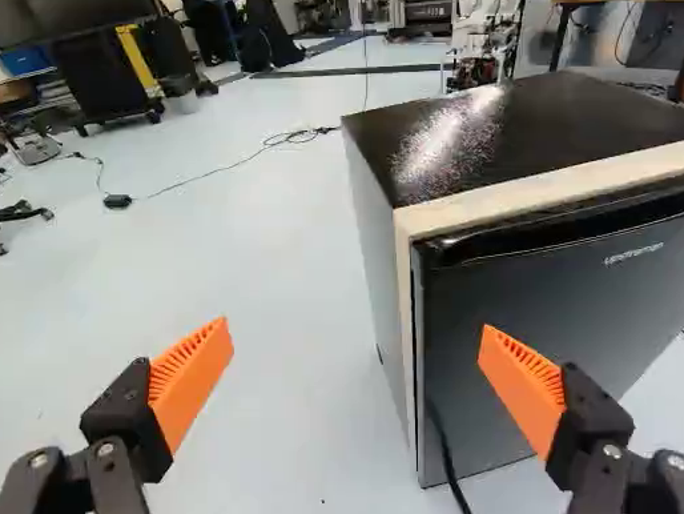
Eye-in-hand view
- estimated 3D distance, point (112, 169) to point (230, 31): 3.5 m.
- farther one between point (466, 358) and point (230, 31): Point (230, 31).
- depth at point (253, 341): 1.2 m.
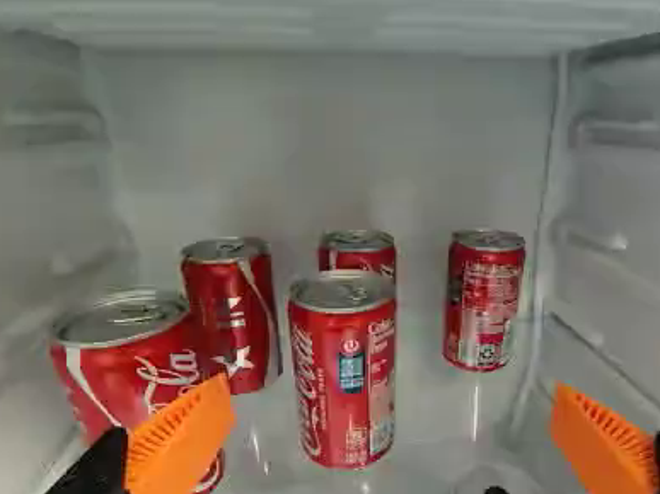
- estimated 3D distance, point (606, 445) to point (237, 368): 0.2 m.
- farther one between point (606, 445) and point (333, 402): Point (333, 402).
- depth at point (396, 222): 0.4 m.
